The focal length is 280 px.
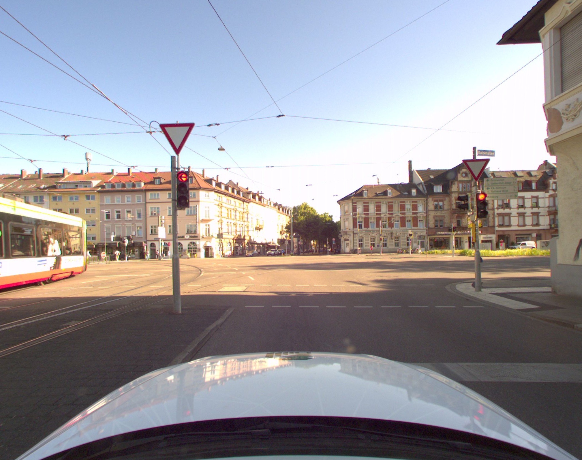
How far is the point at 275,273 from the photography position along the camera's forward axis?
1516cm

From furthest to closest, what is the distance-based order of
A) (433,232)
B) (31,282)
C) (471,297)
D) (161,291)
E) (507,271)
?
(433,232) > (507,271) > (31,282) > (161,291) > (471,297)

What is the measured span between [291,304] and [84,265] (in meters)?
14.7

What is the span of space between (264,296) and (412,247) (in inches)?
2187

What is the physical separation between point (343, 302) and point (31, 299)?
923 cm

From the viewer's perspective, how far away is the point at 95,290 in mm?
9883

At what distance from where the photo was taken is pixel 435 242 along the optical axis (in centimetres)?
6817

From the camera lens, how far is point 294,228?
6905cm

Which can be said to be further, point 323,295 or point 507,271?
point 507,271

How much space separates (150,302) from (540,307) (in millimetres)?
9551

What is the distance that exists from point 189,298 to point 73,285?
23.3 feet

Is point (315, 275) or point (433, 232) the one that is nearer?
point (315, 275)

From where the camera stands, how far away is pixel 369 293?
28.6ft

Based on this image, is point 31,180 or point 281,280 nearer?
point 281,280

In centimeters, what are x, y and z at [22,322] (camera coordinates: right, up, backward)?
(-540, -183, -540)

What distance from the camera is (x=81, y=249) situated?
15.1 metres

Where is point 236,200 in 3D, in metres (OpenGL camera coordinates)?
(-13.67, 7.20, -70.48)

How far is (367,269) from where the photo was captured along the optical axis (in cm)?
1717

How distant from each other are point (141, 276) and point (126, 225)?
50243 millimetres

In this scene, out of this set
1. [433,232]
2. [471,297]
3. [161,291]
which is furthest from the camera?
[433,232]

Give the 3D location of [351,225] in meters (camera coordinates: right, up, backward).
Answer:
(12.40, 0.76, -58.02)

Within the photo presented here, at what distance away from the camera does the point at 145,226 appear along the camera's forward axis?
189ft

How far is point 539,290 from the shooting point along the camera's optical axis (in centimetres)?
827
